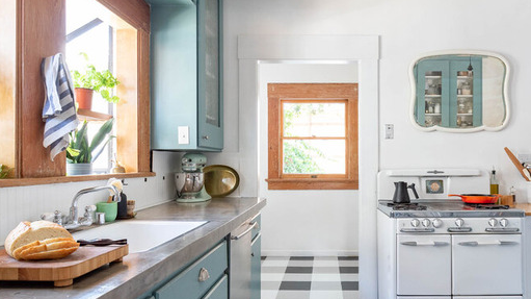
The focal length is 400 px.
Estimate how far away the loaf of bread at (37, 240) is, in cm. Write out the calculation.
Endpoints: (4, 244), (79, 244)
Physical span ≈ 17.6 cm
Apparent span = 79 - 4 = 75 px
Distance from the camera = focal length · physical span / apparent span = 400 · 17.6 / 75 = 93.9 cm
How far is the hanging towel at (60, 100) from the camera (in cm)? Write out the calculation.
Endpoints: (57, 53), (62, 152)
Physical span ≈ 36.6 cm
Apparent span = √((62 - 57)² + (152 - 53)²) = 99 px
Distance from the camera = focal length · physical span / apparent span = 400 · 36.6 / 99 = 147.9 cm
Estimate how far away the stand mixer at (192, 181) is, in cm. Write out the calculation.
Endpoints: (192, 153), (192, 202)
Physical span ≈ 33.5 cm
Apparent span = 202 - 153 = 49 px
Distance from the camera = focal length · physical span / apparent span = 400 · 33.5 / 49 = 273.5 cm
